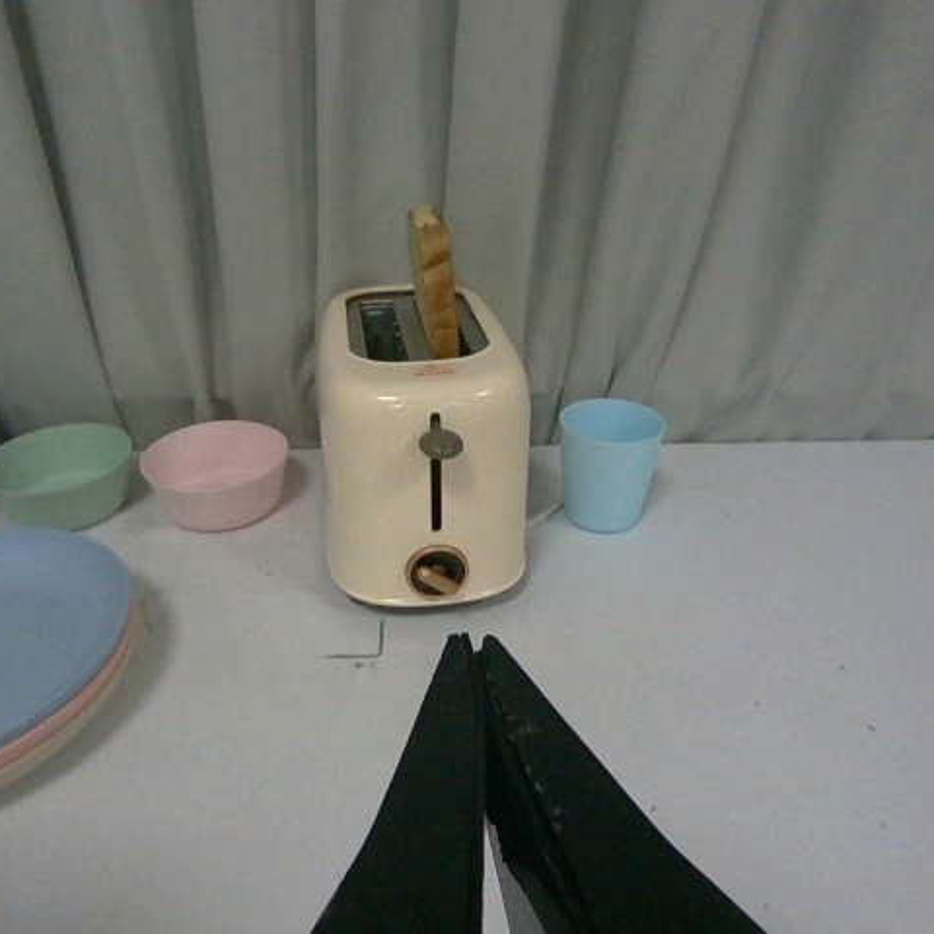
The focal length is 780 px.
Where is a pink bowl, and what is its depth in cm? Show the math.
Location: (193, 462)
Edges: (144, 475), (283, 475)
Span in the image = 283 - 144 = 139 px
True span ≈ 11.2 cm
Distance from the camera = focal length × true span / span in the image = 780 × 11.2 / 139 = 62.8 cm
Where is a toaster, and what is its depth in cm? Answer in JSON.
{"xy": [423, 432], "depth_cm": 44.5}
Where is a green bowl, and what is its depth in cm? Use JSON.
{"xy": [30, 471], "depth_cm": 66.0}
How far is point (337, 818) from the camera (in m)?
0.069
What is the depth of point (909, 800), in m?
0.384
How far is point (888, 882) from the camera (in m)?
0.349
